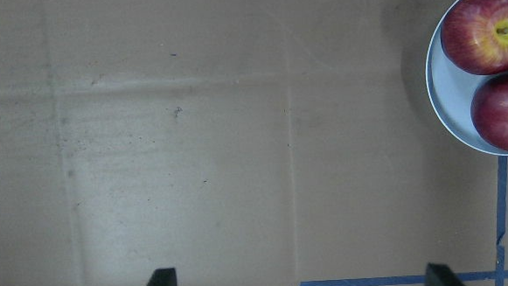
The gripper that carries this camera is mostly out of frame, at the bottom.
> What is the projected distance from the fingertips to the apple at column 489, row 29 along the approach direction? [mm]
210 mm in the pointing direction.
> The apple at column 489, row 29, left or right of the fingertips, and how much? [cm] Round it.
Maybe 18 cm right.
